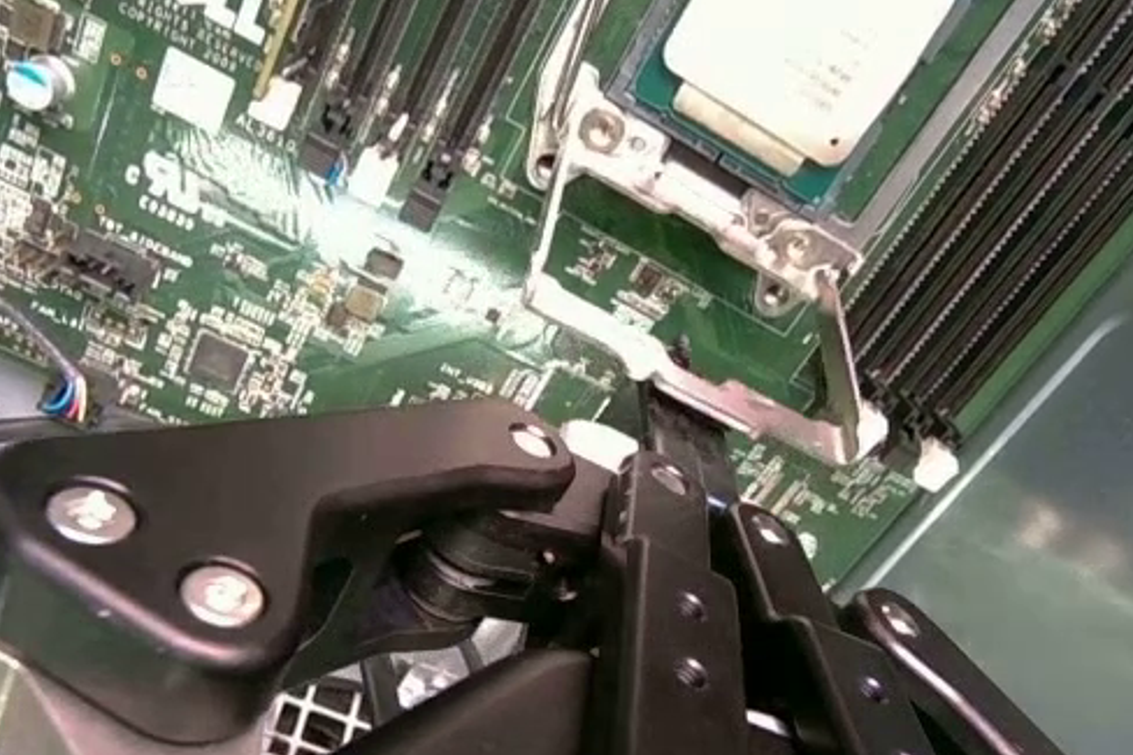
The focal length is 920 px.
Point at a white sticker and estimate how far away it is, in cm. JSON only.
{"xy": [193, 91], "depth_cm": 17.5}
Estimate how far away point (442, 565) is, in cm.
10.9
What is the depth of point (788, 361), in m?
0.21
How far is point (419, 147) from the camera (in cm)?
17.5
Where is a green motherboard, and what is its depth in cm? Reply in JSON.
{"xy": [193, 212], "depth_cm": 18.7}
